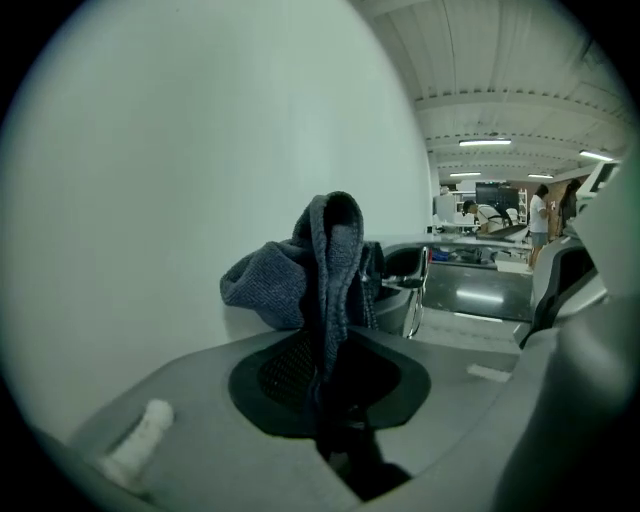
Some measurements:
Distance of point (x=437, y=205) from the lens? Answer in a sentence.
It's about 3.01 meters away.
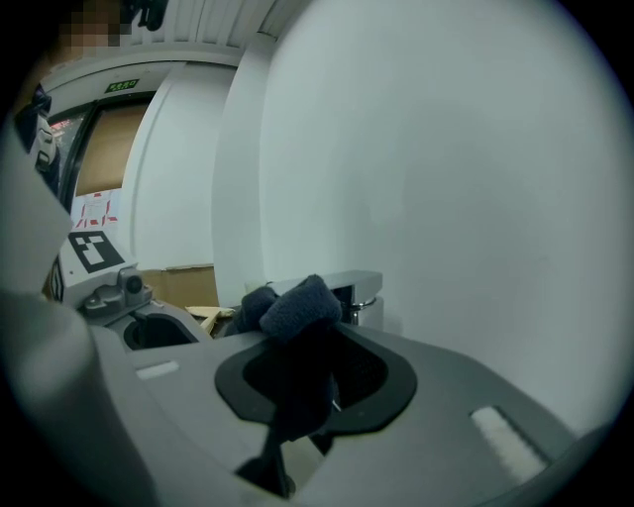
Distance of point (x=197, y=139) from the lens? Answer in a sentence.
It's about 0.69 meters away.
